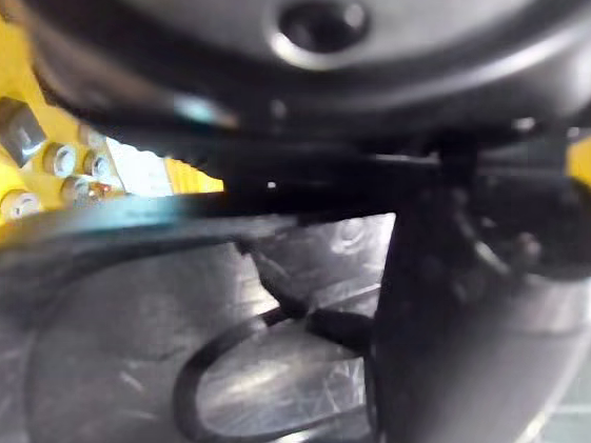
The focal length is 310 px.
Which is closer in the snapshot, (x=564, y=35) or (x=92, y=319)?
(x=564, y=35)

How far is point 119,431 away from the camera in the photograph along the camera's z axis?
0.07 m

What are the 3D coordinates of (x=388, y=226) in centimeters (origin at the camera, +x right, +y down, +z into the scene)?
(2.2, 0.2, 7.3)

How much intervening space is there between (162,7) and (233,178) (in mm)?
32

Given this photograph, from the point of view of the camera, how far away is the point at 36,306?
64 millimetres

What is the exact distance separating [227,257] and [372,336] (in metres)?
0.04

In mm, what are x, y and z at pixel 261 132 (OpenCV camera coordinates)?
(-5, -14, 53)

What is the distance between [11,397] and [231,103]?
0.07m

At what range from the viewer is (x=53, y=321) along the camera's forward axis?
0.216 ft

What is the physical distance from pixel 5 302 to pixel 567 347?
9.3 cm

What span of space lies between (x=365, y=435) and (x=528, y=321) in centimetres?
6.5

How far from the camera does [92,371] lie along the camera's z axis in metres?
0.07

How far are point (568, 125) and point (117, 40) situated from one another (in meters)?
0.07

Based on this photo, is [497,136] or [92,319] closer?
[497,136]

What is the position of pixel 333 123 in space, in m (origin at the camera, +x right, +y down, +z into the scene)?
(0.006, -0.015, 0.050)

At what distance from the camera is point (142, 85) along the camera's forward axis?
48 millimetres

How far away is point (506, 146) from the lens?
0.05 metres

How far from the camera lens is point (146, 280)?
0.218 ft

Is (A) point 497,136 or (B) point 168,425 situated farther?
(B) point 168,425

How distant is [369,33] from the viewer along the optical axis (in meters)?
0.04

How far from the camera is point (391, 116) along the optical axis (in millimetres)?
48
